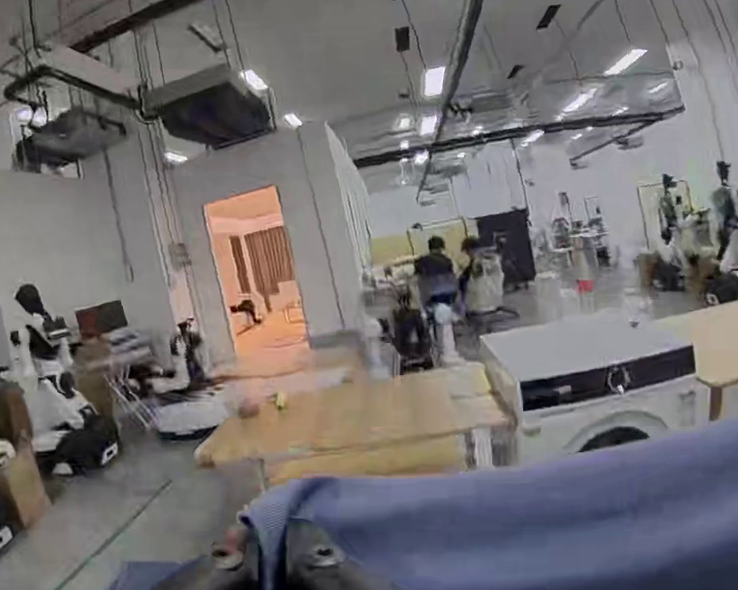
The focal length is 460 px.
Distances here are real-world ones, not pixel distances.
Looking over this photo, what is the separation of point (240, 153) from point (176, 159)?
97.3 centimetres

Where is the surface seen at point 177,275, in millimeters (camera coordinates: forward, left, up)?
(5794, 2564, 290)

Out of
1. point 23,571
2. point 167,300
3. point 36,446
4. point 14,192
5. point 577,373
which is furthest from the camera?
point 167,300

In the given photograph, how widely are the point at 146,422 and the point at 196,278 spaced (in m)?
2.744

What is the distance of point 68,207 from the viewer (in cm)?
478.8

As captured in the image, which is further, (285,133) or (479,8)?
(285,133)

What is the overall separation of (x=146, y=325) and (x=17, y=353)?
2.848m

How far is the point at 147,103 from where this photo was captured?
445.8 centimetres

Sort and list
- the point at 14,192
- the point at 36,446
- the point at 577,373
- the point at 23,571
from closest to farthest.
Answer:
1. the point at 577,373
2. the point at 23,571
3. the point at 36,446
4. the point at 14,192

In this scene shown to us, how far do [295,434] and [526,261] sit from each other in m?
6.876

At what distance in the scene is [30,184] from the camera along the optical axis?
13.814 ft

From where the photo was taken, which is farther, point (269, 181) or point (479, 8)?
point (269, 181)

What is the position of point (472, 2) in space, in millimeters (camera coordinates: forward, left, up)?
(4389, -1296, 3180)

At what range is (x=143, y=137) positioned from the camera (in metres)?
5.423

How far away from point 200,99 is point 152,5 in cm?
154.1

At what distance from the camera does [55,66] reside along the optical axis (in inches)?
113.13

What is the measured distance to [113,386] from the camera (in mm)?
3822

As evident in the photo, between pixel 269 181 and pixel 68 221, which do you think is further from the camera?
pixel 269 181

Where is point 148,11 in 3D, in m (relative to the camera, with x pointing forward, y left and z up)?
(3.046, 1.681, 2.431)

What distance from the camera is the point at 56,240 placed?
14.756 feet

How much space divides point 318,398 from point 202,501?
1244mm

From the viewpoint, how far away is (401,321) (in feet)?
8.585

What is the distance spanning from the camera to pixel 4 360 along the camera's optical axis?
3545 millimetres
